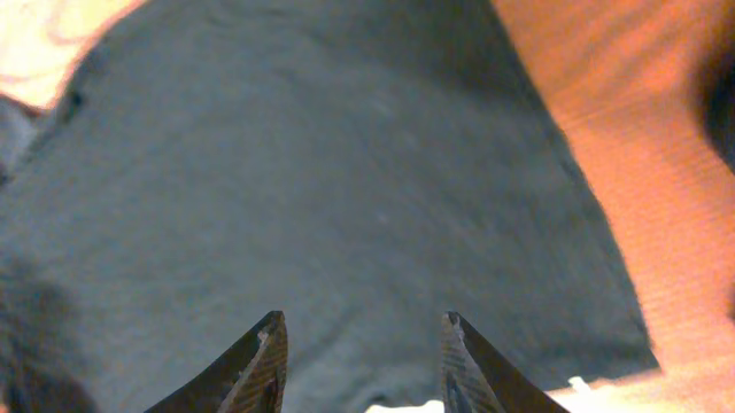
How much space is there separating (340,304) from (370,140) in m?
0.12

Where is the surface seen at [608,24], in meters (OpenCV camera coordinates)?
(0.140, -0.103, 0.211)

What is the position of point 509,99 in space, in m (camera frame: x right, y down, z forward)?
(0.089, -0.065, 0.229)

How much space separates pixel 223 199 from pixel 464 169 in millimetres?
185

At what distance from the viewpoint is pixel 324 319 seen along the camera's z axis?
0.27 metres

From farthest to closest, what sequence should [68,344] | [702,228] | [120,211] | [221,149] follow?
[68,344] → [120,211] → [221,149] → [702,228]

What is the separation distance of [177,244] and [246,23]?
0.19 metres

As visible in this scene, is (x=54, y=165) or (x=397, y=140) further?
(x=54, y=165)

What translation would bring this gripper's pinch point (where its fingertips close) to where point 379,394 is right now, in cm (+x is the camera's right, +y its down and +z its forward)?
(1.1, 9.9, 16.7)

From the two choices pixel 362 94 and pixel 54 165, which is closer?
pixel 362 94

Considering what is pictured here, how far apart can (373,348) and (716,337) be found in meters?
0.20

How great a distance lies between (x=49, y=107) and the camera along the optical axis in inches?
13.73

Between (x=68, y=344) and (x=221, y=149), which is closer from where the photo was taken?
(x=221, y=149)

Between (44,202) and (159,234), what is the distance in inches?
5.65

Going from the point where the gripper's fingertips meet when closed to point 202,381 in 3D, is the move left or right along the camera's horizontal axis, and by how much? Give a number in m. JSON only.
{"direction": "left", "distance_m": 0.026}

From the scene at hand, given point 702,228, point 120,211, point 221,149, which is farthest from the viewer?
point 120,211

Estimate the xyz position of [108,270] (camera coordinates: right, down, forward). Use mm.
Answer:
(-232, 60, 335)

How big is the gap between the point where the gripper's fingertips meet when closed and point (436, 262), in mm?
159

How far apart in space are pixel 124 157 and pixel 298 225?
0.581ft

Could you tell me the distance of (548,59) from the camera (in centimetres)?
22.1

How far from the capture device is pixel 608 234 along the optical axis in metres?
0.22

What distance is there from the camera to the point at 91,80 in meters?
0.33

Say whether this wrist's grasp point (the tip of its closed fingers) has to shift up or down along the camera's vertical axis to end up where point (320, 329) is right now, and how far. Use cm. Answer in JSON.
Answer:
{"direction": "down", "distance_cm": 5.7}

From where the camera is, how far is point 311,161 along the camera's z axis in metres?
0.27

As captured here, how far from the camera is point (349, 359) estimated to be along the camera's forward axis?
0.878ft

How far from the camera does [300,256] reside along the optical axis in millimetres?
276

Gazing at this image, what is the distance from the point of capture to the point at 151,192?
12.45 inches
